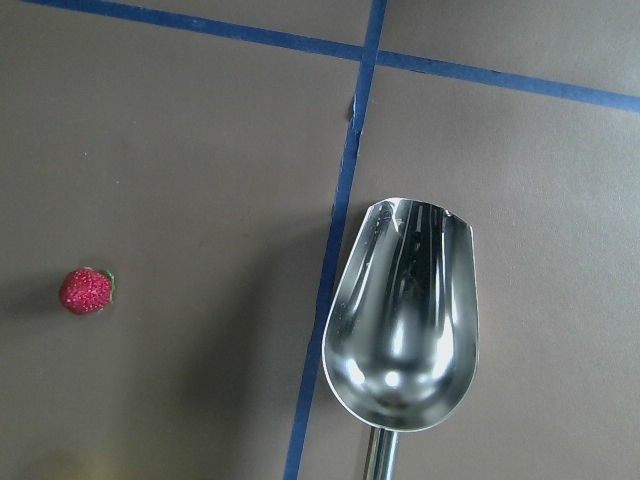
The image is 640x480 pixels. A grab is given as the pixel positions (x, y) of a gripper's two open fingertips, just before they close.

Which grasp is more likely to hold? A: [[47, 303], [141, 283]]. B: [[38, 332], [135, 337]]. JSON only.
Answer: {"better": "A", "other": "misses"}

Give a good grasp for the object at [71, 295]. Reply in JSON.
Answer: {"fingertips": [[80, 252], [105, 323]]}

